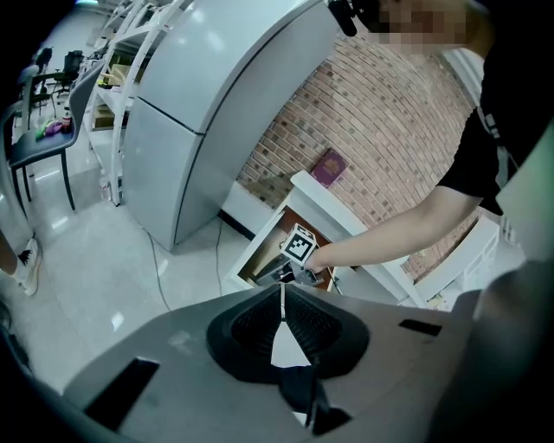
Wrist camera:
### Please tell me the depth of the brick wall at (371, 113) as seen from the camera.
~58.8 centimetres

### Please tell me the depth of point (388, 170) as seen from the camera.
~71.5 centimetres

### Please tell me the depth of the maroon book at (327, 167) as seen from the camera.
~76.3 centimetres

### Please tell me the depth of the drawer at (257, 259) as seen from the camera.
~44.0 centimetres

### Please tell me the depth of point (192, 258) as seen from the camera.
~70.3 centimetres

